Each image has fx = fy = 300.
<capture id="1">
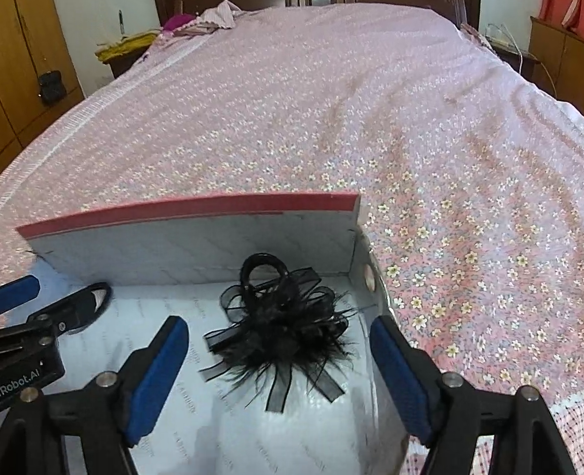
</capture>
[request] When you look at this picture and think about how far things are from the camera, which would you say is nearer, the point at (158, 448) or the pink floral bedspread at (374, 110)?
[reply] The point at (158, 448)
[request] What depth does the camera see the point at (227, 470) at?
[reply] Approx. 5.1 inches
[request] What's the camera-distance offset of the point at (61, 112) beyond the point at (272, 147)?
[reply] Approx. 48.5 inches
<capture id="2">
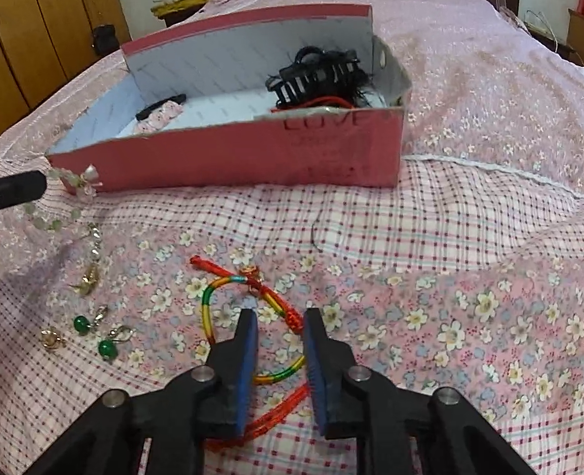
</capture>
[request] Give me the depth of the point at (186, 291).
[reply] Approx. 5.4 inches
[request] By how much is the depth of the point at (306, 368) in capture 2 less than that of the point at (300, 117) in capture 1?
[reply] 11.4 inches
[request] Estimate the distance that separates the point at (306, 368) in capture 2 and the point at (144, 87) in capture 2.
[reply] Approx. 13.6 inches
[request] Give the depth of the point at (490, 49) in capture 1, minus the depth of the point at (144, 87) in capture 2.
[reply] 29.2 inches
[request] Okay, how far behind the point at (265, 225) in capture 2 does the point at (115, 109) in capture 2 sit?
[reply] Approx. 3.9 inches
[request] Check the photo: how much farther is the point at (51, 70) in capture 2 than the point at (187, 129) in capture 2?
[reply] Approx. 43.0 inches
